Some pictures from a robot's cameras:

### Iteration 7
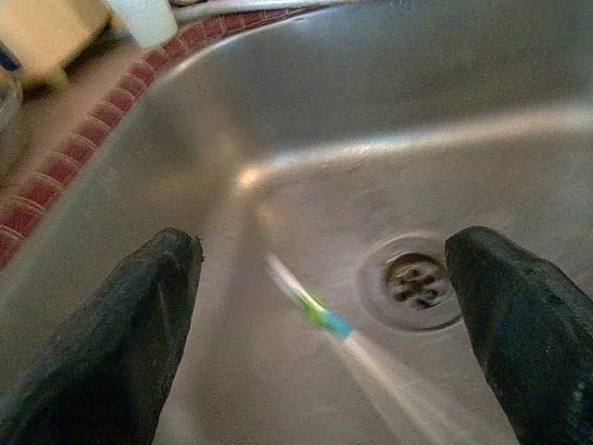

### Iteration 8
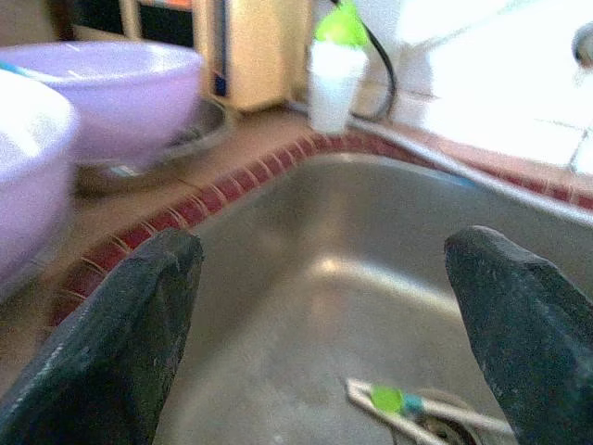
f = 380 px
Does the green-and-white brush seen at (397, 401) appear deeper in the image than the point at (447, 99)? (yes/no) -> No.
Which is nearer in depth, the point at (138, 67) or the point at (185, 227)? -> The point at (185, 227).
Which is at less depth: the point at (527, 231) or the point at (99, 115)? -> The point at (99, 115).
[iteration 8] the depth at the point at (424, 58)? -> 0.389 metres.
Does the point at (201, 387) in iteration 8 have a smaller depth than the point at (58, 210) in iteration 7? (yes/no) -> No.
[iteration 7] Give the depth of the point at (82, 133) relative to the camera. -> 0.255 metres.
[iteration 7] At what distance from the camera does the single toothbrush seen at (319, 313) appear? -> 0.285 metres.
